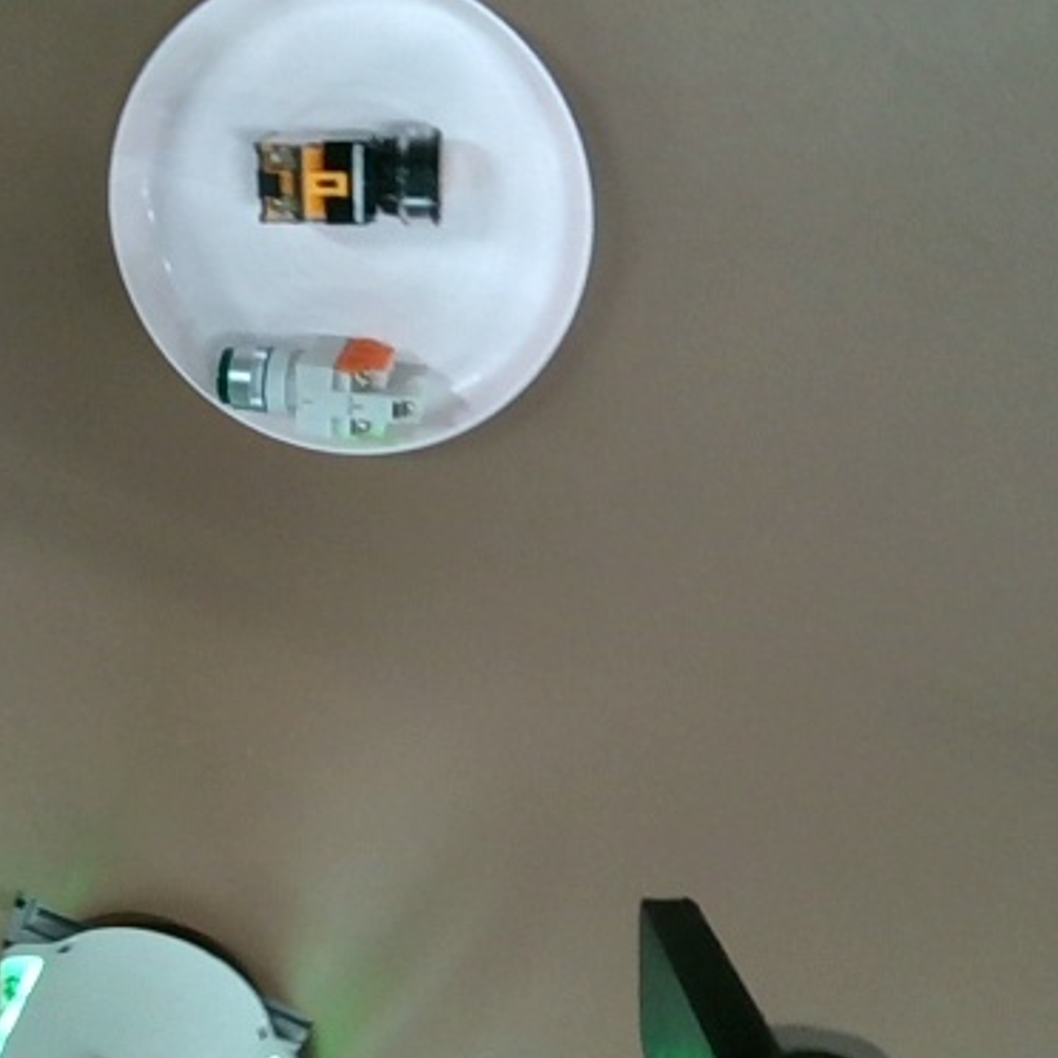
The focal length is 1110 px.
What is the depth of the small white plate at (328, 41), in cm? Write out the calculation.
Actual size: about 18.1 cm
Edge pixels: (112, 207), (590, 207)
Apparent size = 590 - 112 = 478 px
Depth = focal length * actual size / apparent size = 1110 * 18.1 / 478 = 42.0 cm
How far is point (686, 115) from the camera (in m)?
0.393
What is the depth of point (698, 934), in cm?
13.5
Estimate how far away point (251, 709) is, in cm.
54.3
